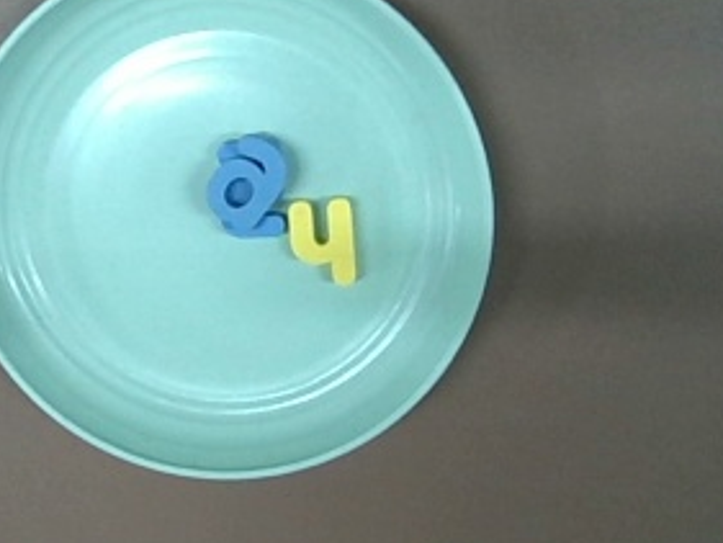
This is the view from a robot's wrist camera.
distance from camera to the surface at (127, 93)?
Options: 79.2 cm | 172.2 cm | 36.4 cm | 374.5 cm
36.4 cm
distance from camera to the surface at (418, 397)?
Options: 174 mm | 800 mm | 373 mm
373 mm
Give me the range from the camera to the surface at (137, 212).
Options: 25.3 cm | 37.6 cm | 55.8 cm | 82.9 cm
37.6 cm
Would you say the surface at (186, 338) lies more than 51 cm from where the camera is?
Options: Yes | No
No
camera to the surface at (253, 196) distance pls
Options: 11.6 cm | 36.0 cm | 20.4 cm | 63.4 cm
36.0 cm
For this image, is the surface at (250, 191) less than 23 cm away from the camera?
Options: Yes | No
No
